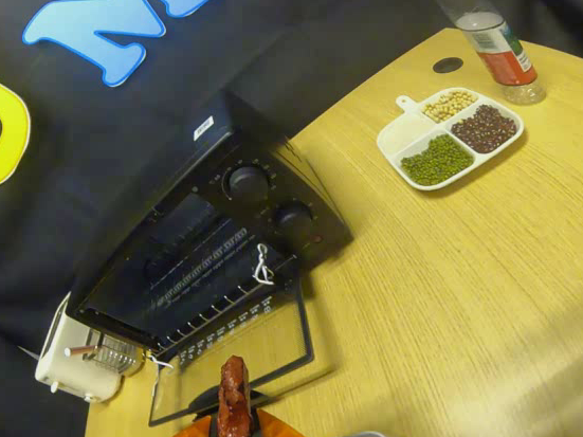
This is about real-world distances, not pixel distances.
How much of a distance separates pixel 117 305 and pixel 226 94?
0.365 m

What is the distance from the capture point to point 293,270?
364 mm

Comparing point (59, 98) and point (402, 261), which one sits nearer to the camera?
point (402, 261)

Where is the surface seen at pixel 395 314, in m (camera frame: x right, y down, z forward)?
(0.094, 0.091, 0.278)

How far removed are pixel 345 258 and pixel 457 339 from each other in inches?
6.62

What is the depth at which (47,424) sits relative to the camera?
0.764 meters

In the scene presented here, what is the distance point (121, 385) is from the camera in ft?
1.685

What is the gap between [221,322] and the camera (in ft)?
1.255

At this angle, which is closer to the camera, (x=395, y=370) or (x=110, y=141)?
(x=395, y=370)

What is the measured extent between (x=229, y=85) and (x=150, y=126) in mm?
178

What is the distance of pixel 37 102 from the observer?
0.515 metres

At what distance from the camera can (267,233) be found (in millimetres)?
352

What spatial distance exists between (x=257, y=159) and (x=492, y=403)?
287 millimetres

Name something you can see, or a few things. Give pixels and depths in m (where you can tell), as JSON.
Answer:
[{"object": "food", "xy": [235, 405], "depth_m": 0.103}, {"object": "electric oven", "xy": [226, 238], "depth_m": 0.476}, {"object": "bench", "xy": [553, 238]}]

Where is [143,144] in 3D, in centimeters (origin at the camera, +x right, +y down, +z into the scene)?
(-28.5, -17.8, 62.2)

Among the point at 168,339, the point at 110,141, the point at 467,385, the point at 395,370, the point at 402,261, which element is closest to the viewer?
the point at 467,385

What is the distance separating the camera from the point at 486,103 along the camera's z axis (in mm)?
322

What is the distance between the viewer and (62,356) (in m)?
0.445
